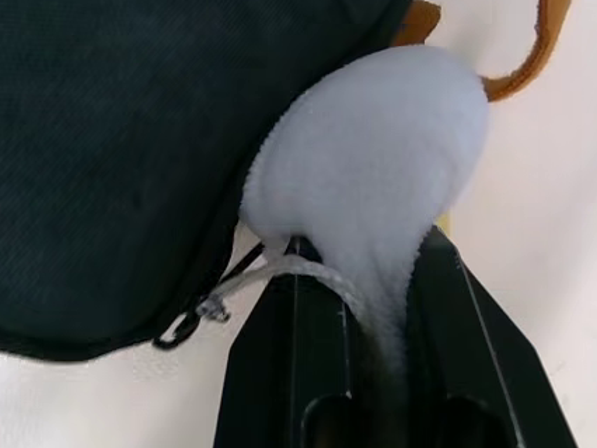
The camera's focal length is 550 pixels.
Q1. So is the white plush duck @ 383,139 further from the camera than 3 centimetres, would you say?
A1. Yes

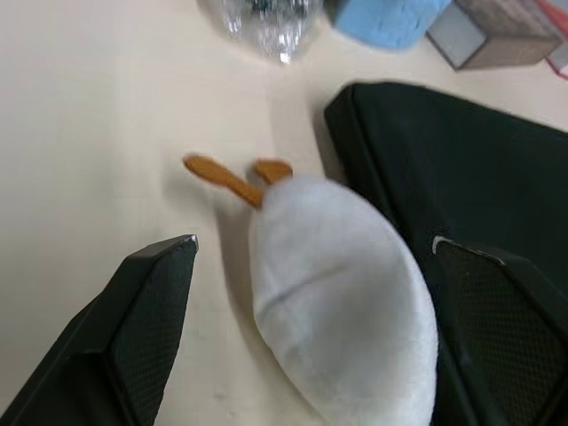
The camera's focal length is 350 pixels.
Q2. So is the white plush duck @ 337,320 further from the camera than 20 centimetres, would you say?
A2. No

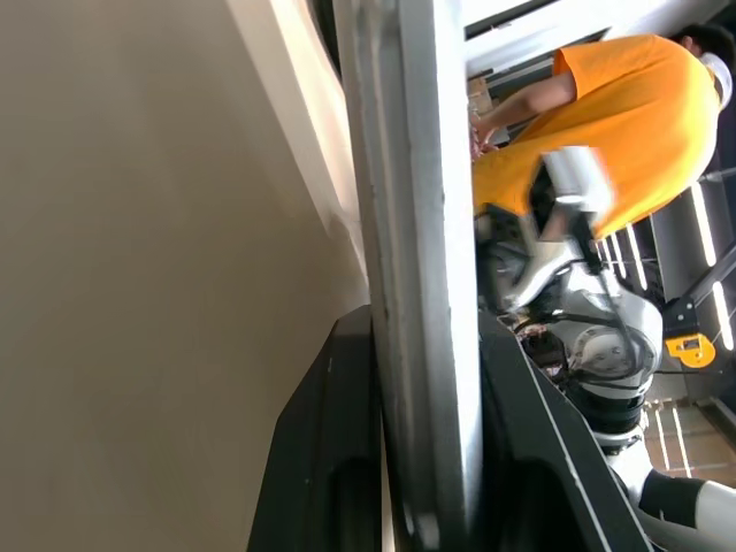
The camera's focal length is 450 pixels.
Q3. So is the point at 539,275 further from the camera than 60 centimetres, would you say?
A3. No

